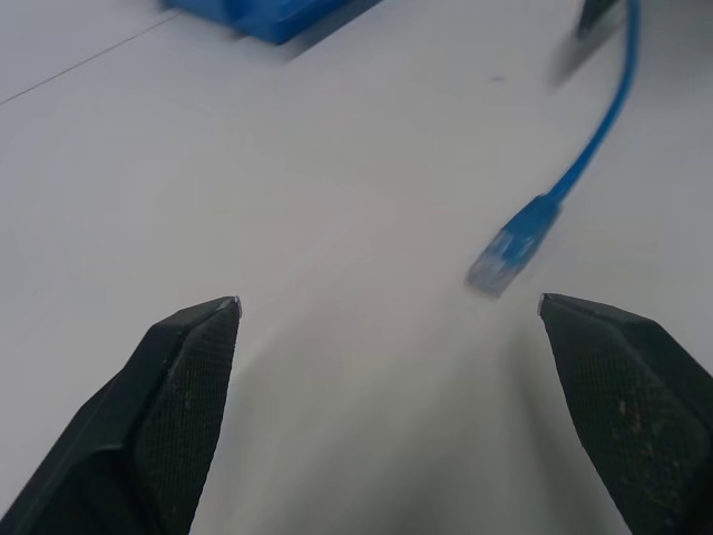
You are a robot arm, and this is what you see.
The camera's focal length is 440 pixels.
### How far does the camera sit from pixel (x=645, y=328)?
Looks like 7.4 centimetres.

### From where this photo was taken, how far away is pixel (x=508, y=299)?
Depth: 13.1 centimetres.

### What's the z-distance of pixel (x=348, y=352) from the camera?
12.3 centimetres from the camera.

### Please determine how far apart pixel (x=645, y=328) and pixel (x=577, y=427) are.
Close to 2.4 centimetres.

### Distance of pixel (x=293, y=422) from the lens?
10.6 centimetres from the camera.

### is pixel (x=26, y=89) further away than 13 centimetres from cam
Yes.

